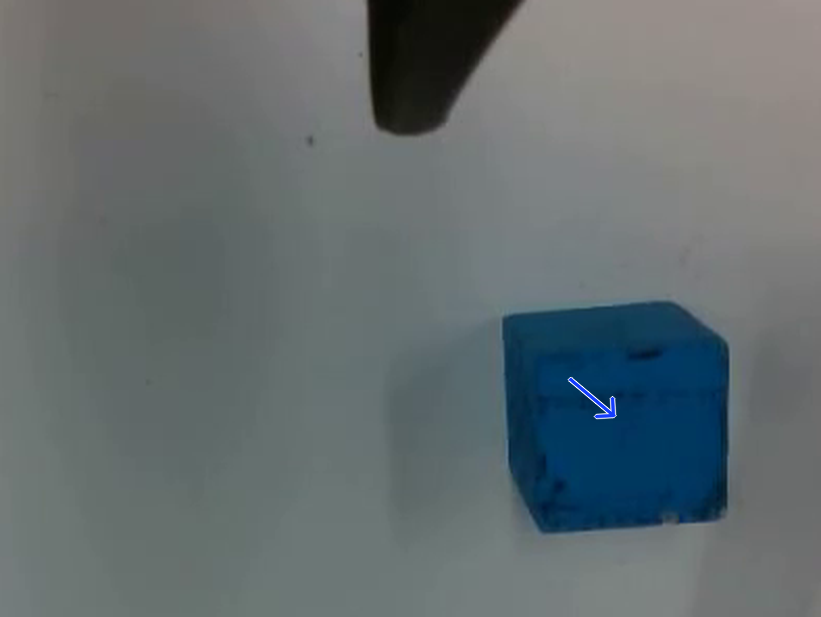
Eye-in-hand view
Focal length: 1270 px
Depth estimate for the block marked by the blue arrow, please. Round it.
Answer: Somewhere near 0.33 m.
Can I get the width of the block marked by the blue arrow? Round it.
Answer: It's about 0.06 m across.
